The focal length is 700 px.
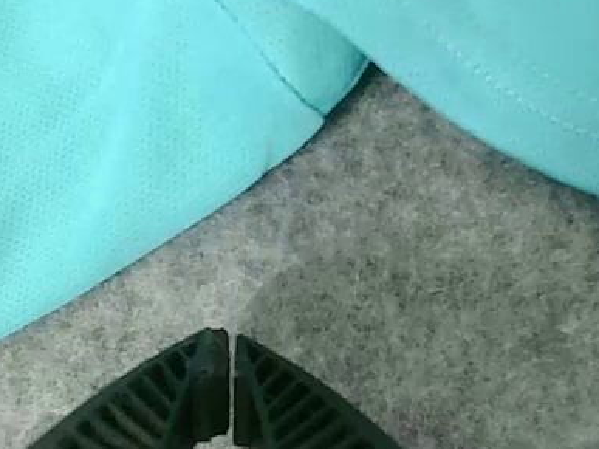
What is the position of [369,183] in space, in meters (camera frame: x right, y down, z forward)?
(0.014, -0.008, 0.138)

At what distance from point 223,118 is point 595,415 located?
0.298 feet

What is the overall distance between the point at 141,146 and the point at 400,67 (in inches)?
2.16

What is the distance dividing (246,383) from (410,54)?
70 millimetres

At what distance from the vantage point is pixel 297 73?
139 millimetres

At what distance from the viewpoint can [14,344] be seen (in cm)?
14.4

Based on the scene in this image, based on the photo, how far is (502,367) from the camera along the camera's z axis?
0.432 ft

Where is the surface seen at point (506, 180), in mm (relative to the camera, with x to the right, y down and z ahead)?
(40, -8, 135)

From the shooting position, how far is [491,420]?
0.131 m

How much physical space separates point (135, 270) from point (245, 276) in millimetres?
23

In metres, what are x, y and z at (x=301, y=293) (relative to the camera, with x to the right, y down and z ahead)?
(0.000, 0.014, 0.138)

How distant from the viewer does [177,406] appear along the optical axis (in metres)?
0.106

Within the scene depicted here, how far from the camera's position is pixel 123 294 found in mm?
142

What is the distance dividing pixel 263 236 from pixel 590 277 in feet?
0.204

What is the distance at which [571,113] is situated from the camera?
5.24 inches

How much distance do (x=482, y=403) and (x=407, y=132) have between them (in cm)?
5.4

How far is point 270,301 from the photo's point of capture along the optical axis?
5.45 inches

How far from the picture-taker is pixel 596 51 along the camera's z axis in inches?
5.31
